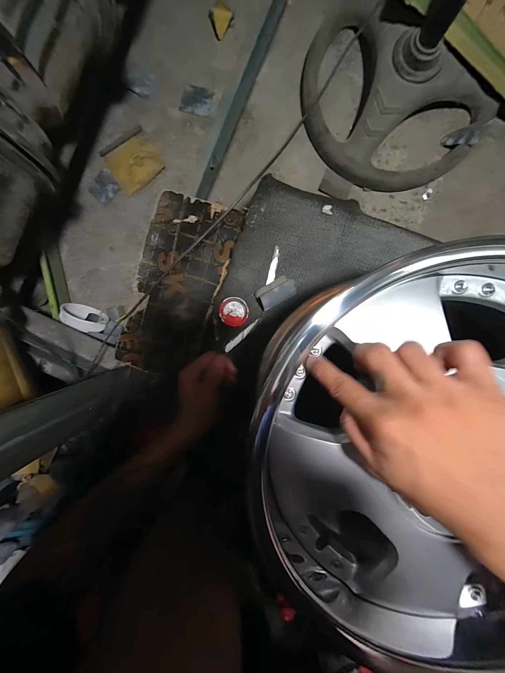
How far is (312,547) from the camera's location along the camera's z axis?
275 millimetres

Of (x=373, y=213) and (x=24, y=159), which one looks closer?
(x=24, y=159)

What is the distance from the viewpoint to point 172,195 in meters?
0.41

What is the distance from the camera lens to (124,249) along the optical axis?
589 mm

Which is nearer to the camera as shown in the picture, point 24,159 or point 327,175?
point 24,159

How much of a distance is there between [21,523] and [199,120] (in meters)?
0.93

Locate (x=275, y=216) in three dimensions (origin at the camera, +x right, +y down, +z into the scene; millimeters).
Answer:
(36, -187, 381)

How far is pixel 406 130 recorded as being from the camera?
21.98 inches

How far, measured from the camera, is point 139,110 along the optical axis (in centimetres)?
56.7

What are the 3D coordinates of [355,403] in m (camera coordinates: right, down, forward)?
(0.078, 0.051, 0.188)

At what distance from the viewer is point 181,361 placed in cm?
41.3

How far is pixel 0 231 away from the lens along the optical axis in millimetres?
337

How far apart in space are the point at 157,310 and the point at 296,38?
2.236 ft

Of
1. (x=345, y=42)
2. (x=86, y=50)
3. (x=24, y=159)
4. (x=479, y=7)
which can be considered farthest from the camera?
(x=345, y=42)

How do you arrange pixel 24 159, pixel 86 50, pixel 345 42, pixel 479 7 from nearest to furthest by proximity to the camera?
1. pixel 24 159
2. pixel 86 50
3. pixel 479 7
4. pixel 345 42

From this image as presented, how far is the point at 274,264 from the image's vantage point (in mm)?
387

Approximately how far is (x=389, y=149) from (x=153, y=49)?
0.59 metres

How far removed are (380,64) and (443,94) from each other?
0.14 metres

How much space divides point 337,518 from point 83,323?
22.96 inches

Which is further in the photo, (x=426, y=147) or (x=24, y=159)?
(x=426, y=147)

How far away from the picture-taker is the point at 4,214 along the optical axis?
32.9cm

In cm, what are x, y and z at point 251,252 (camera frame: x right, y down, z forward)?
(-0.1, -13.2, 38.4)

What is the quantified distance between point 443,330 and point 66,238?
750 mm
